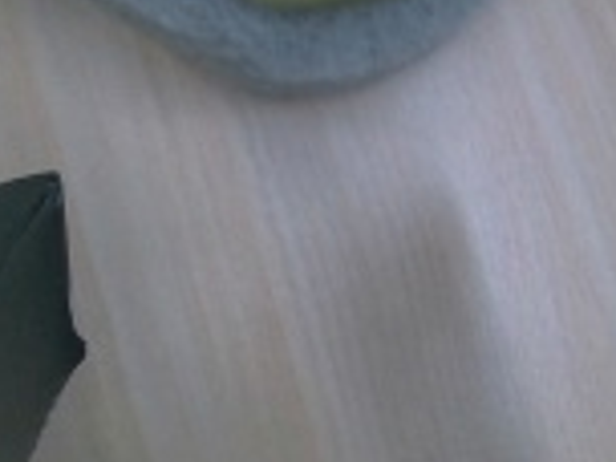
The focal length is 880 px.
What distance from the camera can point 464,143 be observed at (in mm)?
154

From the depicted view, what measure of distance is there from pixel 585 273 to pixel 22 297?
0.344 feet

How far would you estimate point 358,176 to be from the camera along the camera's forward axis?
0.153 m

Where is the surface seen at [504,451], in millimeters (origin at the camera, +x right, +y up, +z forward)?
(34, -38, 157)

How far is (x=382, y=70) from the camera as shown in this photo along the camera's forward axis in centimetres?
15.0

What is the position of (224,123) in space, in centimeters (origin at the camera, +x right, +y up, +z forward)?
(-1.4, 1.9, 15.1)

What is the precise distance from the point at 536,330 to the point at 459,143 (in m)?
0.035

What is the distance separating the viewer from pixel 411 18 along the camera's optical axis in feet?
0.478

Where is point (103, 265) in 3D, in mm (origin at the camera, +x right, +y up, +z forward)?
(-35, -6, 150)

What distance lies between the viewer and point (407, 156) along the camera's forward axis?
0.153 metres

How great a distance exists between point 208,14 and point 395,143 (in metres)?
0.040

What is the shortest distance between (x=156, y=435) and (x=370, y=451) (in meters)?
0.037

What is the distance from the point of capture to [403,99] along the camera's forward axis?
0.502 ft

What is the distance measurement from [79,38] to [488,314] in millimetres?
85

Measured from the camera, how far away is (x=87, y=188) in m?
0.150

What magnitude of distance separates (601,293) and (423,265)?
3.2 centimetres

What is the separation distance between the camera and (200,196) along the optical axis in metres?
0.151

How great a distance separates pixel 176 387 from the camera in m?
0.152
